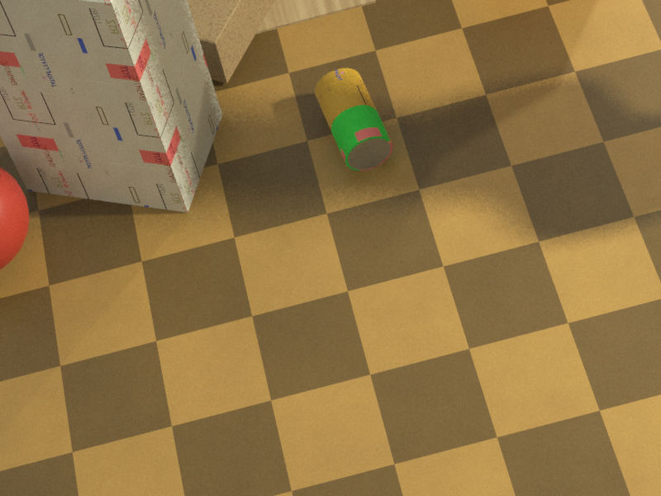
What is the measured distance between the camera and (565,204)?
0.80m

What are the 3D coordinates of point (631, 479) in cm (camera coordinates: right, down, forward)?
(13.5, 10.4, 71.6)

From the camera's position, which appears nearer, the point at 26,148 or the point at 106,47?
the point at 106,47

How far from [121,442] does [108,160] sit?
0.474 ft

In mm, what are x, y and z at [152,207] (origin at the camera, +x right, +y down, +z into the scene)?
(-93, -21, 833)

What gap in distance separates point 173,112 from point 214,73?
0.281 ft

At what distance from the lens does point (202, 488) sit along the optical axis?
29.20 inches

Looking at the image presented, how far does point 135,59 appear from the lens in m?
0.73

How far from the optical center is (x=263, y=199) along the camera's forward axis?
82.8cm

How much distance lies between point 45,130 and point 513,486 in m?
0.29

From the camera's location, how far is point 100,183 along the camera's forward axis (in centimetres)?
82.7

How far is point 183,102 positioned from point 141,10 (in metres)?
0.08

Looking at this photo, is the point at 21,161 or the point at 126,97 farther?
the point at 21,161

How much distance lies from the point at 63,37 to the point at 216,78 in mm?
157

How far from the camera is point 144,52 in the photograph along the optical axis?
2.430ft

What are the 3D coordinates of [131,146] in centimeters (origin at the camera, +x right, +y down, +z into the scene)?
(-9.8, -5.0, 78.9)

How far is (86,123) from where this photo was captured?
78.2 cm

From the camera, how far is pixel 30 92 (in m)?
0.77

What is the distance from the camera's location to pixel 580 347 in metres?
0.76

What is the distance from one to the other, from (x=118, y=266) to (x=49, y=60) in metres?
0.12

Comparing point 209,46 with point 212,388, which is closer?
point 212,388
